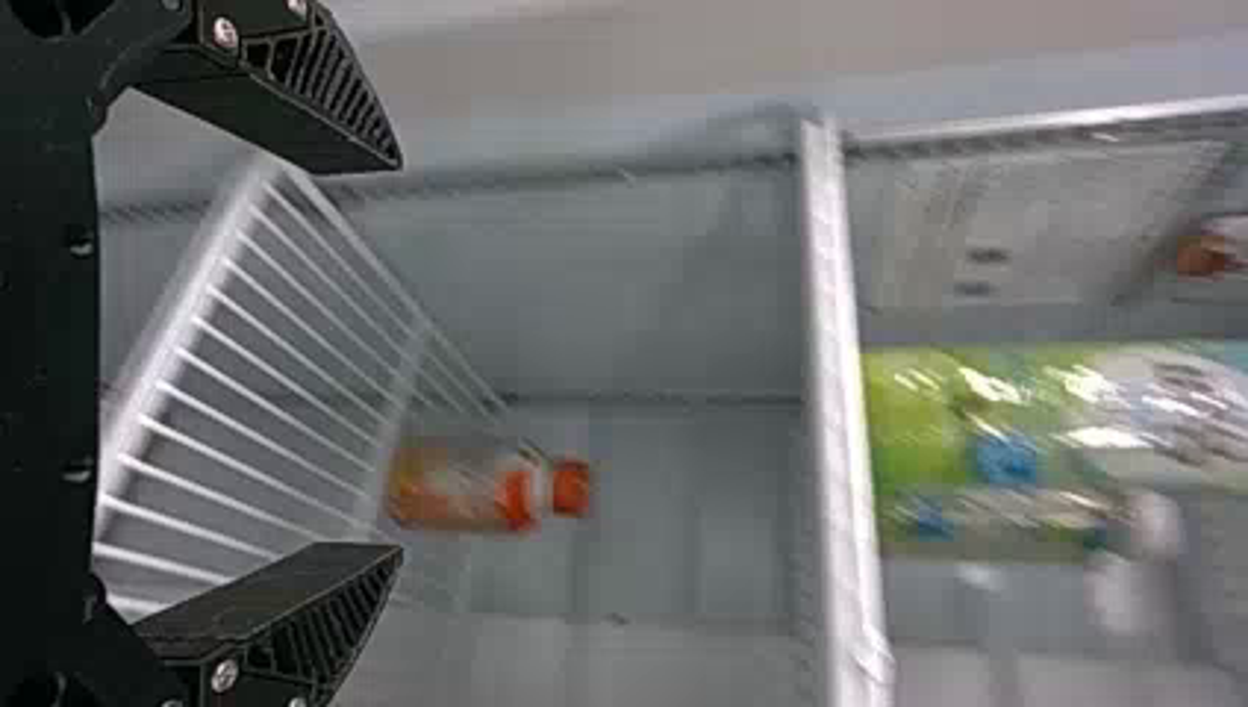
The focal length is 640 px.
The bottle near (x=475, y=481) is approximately 6 centimetres in width.
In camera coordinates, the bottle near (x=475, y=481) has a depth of 40 centimetres.
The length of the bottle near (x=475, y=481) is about 13 centimetres.
